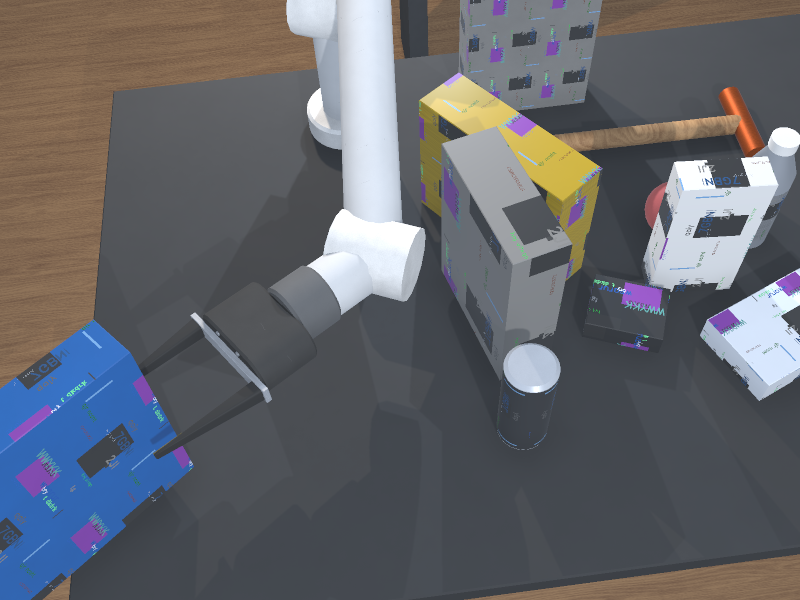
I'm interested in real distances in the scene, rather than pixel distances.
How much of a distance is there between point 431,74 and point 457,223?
404mm

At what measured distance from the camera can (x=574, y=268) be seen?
3.382ft

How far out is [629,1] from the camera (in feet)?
8.67

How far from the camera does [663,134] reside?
3.720ft

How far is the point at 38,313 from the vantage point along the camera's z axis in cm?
209.2

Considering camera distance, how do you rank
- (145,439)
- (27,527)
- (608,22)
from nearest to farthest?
(27,527)
(145,439)
(608,22)

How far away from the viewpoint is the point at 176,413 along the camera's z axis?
37.79 inches

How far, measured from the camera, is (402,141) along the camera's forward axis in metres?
1.17

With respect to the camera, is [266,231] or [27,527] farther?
[266,231]

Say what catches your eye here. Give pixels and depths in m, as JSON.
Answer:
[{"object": "box", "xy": [707, 222], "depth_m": 0.916}, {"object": "hammer", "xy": [678, 130], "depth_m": 1.133}]

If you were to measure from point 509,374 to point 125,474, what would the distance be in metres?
0.37

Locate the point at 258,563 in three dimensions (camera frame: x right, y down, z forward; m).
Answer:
(-0.138, 0.258, 0.864)

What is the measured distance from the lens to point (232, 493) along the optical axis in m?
0.91

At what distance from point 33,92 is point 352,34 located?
6.169 ft

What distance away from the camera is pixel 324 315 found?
2.842 ft

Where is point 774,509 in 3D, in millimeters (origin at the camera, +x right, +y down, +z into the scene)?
(370, 207, 874)

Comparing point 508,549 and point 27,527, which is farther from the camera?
point 508,549

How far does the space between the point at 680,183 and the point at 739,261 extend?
6.15 inches
